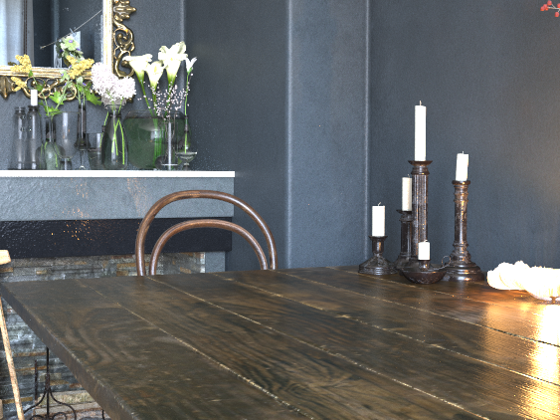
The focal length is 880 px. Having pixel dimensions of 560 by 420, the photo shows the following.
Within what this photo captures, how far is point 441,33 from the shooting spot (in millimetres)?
2579

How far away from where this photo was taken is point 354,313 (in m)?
1.55

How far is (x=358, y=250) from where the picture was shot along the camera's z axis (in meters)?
2.99

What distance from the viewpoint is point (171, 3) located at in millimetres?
3827

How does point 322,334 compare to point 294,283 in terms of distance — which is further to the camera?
point 294,283

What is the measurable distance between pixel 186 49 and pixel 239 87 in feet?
2.21

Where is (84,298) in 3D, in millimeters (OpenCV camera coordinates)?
(-381, 171, 1736)

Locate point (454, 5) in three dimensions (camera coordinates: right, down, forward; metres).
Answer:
(0.50, -0.59, 2.52)

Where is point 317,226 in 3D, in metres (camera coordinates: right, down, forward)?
(0.13, 0.05, 2.93)

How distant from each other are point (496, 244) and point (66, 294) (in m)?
1.16

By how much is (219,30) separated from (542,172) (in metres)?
1.67

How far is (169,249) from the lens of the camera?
3.26m

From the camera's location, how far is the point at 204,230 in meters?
3.31

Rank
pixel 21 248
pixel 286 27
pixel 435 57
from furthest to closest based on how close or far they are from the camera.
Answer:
pixel 21 248
pixel 286 27
pixel 435 57

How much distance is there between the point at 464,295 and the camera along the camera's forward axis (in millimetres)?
1772

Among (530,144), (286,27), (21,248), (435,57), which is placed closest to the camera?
(530,144)

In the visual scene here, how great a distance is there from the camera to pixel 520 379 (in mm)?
1052

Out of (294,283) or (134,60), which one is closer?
(294,283)

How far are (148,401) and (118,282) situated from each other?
104 centimetres

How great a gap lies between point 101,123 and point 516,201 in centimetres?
202

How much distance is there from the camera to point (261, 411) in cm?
92

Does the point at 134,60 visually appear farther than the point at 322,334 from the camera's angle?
Yes

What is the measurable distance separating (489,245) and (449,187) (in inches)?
9.8
